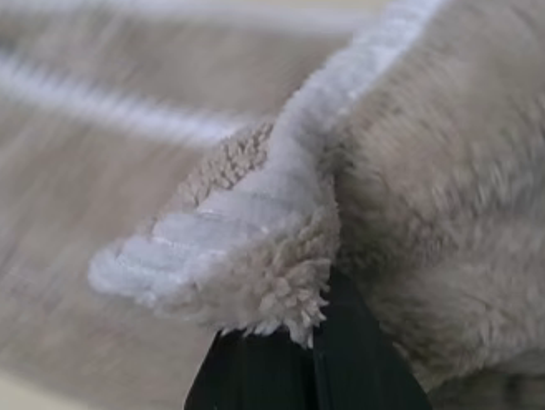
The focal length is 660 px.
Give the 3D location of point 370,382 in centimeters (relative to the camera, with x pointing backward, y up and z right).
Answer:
(-9.0, -2.5, 1.4)

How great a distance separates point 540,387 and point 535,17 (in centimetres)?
7.7

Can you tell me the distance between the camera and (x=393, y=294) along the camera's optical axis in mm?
131

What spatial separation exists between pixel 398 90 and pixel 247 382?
2.58 inches

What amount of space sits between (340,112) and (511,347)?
0.058 metres

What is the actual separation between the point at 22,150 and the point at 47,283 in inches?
1.68

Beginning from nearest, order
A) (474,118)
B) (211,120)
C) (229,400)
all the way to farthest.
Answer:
(229,400) → (474,118) → (211,120)

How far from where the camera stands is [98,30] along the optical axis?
0.225 meters

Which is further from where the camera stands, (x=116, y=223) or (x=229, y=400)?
(x=116, y=223)

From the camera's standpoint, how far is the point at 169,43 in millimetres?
218

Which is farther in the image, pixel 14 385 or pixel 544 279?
pixel 14 385

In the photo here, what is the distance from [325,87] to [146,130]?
0.077m

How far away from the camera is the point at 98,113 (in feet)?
0.649

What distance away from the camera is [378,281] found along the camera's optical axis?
0.131 meters

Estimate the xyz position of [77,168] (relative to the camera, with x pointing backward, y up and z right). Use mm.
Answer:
(-196, 11, -59)

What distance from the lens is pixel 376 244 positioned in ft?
0.422

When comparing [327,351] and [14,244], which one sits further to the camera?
[14,244]

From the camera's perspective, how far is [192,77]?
0.212 metres

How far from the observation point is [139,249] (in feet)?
0.373

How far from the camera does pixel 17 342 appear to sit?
8.18 inches

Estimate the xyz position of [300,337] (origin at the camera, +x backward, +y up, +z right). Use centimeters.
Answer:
(-10.0, -2.0, 0.4)

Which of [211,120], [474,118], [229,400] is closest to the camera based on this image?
[229,400]

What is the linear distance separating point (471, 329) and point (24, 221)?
0.137 metres
